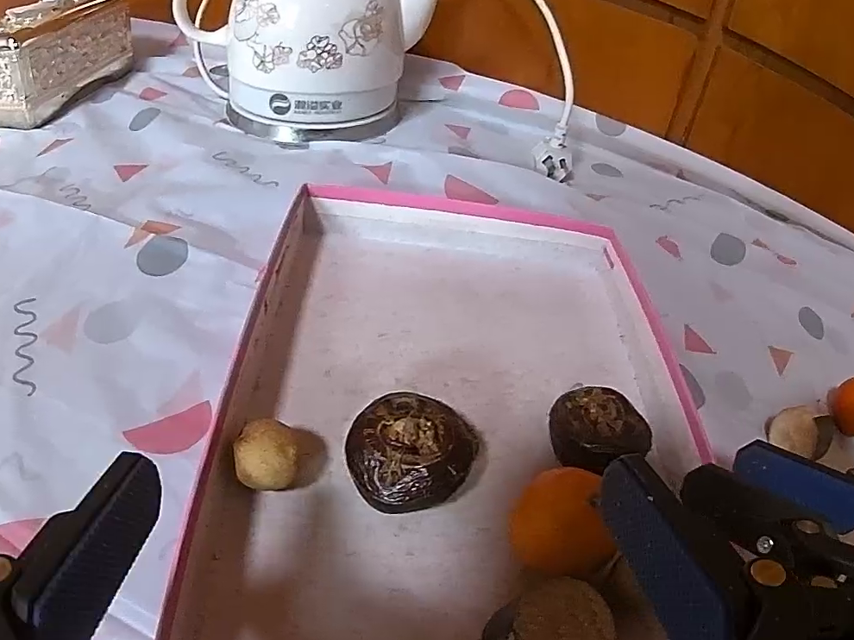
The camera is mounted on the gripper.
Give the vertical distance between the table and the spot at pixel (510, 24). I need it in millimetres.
87 mm.
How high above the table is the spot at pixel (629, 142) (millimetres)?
18 mm.
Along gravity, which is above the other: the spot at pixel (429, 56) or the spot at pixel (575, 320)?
The spot at pixel (429, 56).
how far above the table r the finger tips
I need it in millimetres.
63 mm.
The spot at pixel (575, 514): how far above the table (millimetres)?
34 mm.
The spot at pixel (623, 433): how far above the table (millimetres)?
24 mm.
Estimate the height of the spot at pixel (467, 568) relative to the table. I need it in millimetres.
0 mm.
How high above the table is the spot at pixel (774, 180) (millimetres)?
25 mm.
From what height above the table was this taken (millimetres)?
176 mm.
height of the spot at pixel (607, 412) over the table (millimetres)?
24 mm.
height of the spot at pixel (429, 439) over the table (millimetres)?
29 mm.
